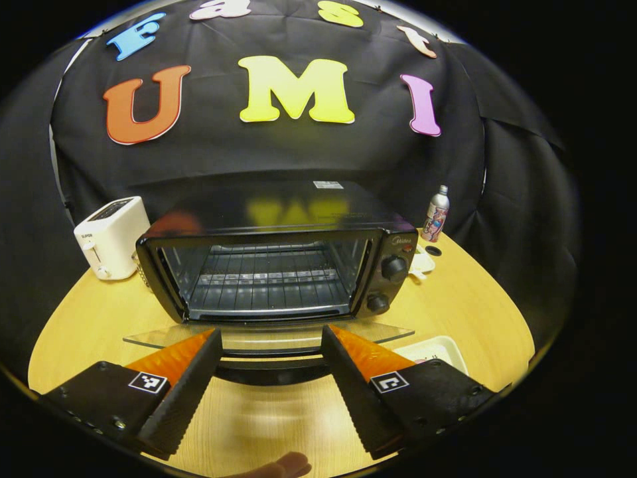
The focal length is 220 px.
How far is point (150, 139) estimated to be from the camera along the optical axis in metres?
0.410

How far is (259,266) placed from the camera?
0.360 metres

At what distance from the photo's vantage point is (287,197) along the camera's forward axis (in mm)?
287

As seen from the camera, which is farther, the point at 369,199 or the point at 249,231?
the point at 369,199

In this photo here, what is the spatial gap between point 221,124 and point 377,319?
660 millimetres

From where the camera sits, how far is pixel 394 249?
0.235 meters

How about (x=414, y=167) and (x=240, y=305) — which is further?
(x=414, y=167)

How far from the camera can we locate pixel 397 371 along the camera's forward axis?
7.5 centimetres

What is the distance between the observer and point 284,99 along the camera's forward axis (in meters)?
0.494

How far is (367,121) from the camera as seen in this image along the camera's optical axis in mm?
580

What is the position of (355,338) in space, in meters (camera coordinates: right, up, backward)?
(0.028, -0.074, -0.125)

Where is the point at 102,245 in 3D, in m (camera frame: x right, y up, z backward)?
(-0.411, -0.013, -0.249)

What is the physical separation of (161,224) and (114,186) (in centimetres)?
54.5

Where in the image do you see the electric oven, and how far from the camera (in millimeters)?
(277,255), 395 millimeters

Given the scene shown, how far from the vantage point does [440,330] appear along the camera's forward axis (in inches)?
12.02

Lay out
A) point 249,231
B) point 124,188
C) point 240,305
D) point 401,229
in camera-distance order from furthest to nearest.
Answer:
point 124,188 → point 240,305 → point 401,229 → point 249,231

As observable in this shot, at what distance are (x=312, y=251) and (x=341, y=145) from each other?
0.413 metres

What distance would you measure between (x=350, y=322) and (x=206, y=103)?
2.309 feet
